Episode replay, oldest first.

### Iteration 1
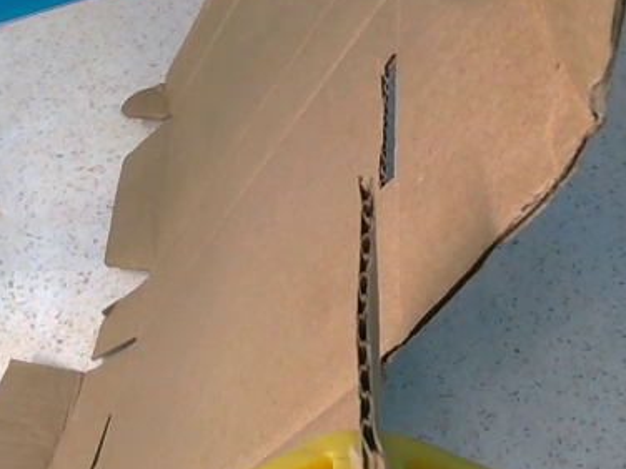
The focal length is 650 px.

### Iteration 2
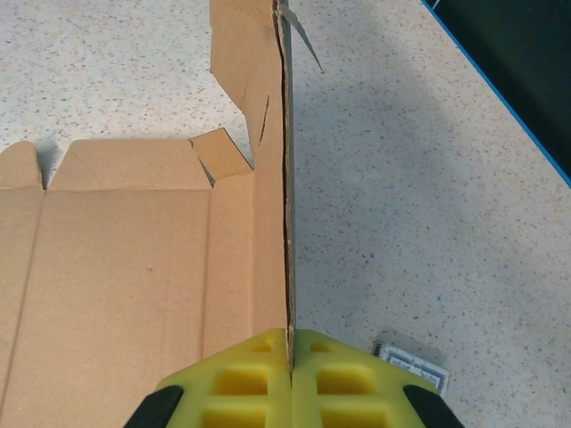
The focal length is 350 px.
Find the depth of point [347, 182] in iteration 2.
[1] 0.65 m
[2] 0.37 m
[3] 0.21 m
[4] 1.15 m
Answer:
2
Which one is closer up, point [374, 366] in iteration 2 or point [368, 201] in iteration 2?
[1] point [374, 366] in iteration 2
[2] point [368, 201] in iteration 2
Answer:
1
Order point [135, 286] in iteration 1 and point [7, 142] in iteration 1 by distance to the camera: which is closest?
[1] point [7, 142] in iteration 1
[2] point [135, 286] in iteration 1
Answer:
2
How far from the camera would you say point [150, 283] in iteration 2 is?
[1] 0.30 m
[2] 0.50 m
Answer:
1
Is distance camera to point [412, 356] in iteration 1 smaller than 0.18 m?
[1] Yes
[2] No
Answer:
2
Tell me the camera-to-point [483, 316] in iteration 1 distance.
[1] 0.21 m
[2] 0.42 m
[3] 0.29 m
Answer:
2
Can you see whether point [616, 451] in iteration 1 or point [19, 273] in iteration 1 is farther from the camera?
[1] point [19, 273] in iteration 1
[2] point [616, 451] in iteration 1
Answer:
1
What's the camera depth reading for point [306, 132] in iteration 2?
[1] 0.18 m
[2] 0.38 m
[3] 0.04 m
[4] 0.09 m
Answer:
2
